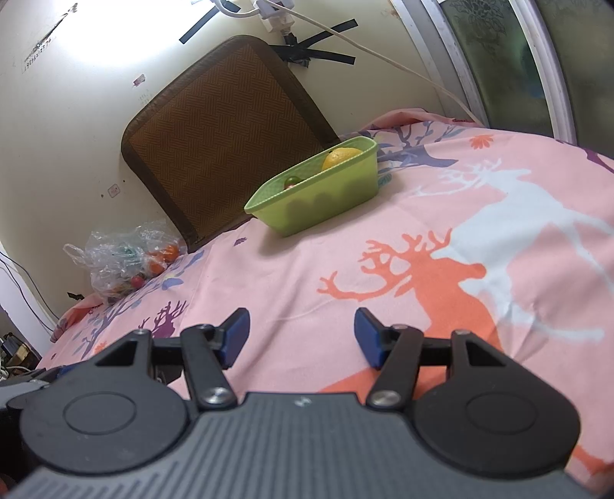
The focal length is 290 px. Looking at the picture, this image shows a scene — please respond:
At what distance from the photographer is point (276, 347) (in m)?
0.180

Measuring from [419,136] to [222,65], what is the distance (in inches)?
15.54

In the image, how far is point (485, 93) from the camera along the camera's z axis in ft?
1.387

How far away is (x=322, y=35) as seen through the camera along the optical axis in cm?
45.3

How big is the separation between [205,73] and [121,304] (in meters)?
0.485

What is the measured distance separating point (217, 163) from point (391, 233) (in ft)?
1.381

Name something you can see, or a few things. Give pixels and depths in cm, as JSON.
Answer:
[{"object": "woven mat", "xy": [215, 134], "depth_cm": 51.0}, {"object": "wall", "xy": [115, 42], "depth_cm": 40.5}, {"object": "green bowl", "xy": [318, 195], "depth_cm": 29.9}]

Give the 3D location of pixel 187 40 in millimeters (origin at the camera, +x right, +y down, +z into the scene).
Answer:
(-234, -422, 433)

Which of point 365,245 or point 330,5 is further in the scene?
point 330,5

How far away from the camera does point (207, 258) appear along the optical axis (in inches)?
16.41

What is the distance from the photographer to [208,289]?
31.9 cm

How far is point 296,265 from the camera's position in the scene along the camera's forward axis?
25.4 centimetres

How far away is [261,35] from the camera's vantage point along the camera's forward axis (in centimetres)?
44.5

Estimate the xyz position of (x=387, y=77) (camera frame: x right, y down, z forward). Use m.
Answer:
(0.176, -0.352, 0.499)

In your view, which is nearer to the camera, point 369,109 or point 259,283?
point 259,283

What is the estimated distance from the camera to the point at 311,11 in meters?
0.431

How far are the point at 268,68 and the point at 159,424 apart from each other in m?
0.566

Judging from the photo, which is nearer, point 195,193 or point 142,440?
point 142,440
